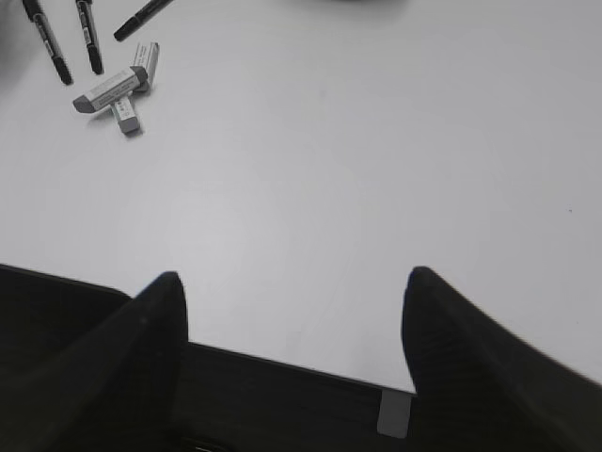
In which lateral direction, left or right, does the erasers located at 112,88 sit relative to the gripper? left
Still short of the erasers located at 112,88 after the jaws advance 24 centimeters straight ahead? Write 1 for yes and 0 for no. 1
